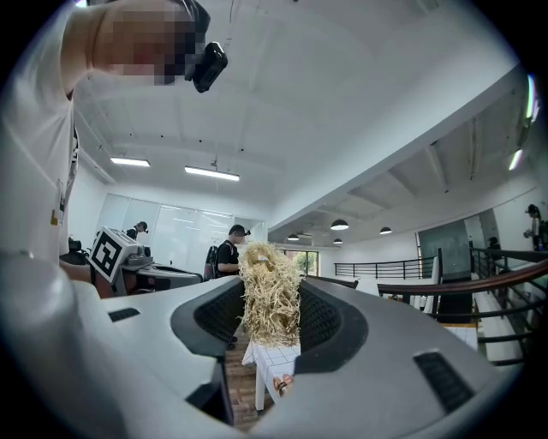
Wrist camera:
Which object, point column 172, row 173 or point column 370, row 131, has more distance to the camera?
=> Point column 172, row 173, by depth.
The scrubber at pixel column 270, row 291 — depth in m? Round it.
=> 0.1 m, roughly.
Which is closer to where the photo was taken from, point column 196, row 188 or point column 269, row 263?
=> Point column 269, row 263 is nearer.
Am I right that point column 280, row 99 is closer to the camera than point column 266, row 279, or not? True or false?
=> false
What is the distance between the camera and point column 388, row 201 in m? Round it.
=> I'd say 4.1 m.
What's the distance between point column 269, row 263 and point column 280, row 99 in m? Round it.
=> I get 2.7 m.
